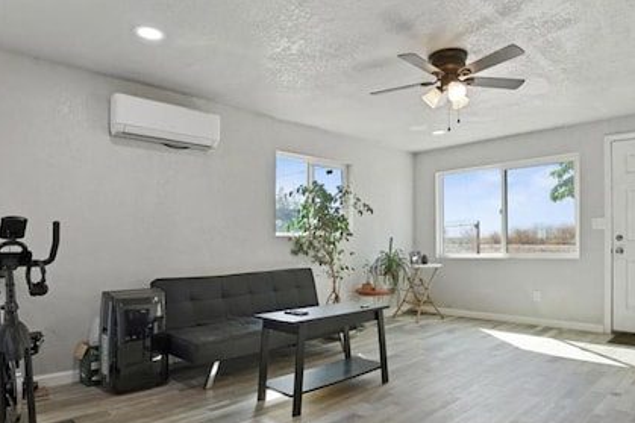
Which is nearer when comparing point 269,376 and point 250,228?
point 269,376

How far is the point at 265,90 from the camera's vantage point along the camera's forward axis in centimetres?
407

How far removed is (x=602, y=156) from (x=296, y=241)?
3582 mm

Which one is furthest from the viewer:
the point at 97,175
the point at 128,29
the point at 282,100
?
the point at 282,100

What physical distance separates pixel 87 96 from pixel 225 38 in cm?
134

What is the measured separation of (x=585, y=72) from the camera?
11.8 ft

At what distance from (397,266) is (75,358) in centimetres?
396

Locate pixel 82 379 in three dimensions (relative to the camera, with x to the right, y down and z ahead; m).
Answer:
(-1.79, 1.29, 3.29)

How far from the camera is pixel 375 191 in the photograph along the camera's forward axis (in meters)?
6.17

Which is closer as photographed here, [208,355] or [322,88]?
[208,355]

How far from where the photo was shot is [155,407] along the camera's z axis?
9.19 ft

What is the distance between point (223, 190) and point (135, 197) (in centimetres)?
88

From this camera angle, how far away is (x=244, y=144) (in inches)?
183

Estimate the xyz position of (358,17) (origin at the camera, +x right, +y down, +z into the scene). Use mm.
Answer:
(250, -1160, 2778)

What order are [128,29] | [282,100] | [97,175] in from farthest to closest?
[282,100]
[97,175]
[128,29]

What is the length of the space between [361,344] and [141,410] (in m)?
2.35

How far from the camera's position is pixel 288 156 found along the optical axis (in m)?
5.15

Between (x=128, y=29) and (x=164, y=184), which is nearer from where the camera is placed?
(x=128, y=29)

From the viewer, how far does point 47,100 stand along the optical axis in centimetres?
342

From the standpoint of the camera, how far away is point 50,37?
10.0 ft

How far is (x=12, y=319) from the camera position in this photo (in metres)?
2.36

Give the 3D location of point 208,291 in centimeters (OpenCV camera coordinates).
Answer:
(-97, 73, 390)

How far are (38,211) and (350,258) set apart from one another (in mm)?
3538
